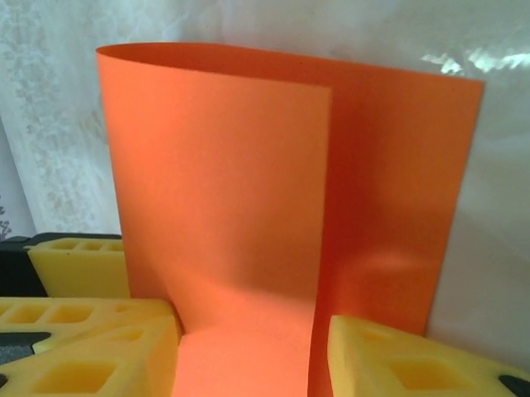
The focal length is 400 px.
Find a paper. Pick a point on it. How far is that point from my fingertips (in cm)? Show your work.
Where the fingertips would meet: at (254, 333), depth ≈ 9.3 cm
Paper: at (223, 130), depth ≈ 7.8 cm
Forward = object depth − fingertip depth = 7.8 − 9.3 = -1.5 cm
Right of the fingertips ≈ -0.6 cm
Down from the fingertips ≈ -4.6 cm
Total distance = √(forward² + right² + down²) = √((-1.5)² + (-0.6)² + (-4.6)²) = 4.9 cm
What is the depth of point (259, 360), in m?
0.10
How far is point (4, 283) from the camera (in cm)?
14.7
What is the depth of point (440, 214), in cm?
7.5
